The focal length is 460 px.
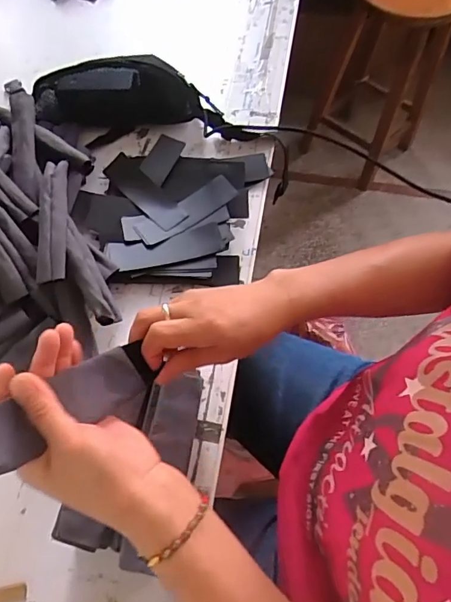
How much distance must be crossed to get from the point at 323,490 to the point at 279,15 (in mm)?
870

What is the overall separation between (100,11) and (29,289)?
66.0cm

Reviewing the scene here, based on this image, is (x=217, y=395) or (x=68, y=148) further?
(x=68, y=148)

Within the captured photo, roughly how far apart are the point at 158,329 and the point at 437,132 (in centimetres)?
170.1

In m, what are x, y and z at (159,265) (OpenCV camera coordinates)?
(-0.090, -0.048, 0.613)

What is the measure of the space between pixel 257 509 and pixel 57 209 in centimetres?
47.1

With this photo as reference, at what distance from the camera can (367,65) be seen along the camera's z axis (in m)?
1.497

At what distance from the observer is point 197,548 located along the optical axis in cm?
31.8

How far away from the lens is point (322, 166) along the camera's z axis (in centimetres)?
173.5

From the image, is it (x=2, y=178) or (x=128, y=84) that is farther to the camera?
(x=128, y=84)

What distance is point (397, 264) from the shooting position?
0.457 m

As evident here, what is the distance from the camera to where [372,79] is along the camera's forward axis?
1.592 m

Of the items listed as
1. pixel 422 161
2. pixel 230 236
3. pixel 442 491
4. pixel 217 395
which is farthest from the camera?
pixel 422 161

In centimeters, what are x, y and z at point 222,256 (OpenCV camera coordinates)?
(-0.6, -6.2, 63.9)

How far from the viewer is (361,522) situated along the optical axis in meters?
0.313

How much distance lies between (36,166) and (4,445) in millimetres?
461

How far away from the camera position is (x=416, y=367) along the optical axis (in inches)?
13.62

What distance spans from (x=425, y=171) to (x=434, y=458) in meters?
1.688

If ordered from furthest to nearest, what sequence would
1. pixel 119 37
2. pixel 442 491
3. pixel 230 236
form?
pixel 119 37 > pixel 230 236 > pixel 442 491

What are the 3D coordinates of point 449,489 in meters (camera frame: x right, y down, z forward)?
(0.121, 0.102, 0.270)

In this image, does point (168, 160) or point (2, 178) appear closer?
point (2, 178)

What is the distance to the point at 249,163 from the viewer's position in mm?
711

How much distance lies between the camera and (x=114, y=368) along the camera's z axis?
37.0 centimetres
